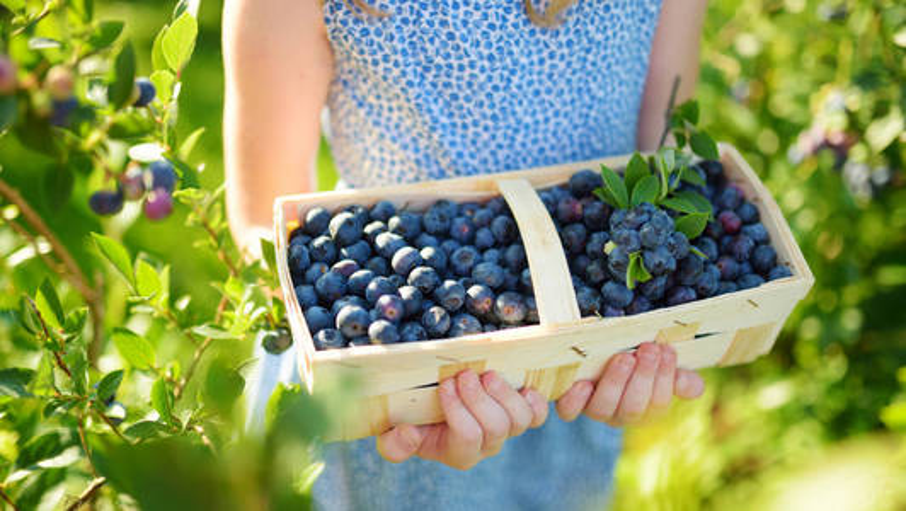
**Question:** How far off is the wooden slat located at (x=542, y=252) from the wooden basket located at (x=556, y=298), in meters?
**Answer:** Roughly 0.028 m

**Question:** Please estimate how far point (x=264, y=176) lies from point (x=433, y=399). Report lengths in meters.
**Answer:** Roughly 0.196 m

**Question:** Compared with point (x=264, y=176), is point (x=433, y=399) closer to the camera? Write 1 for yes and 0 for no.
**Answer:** 1

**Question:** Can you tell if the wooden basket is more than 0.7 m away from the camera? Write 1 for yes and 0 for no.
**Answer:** 0

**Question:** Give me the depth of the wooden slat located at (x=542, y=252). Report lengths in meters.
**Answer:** Roughly 0.500 m

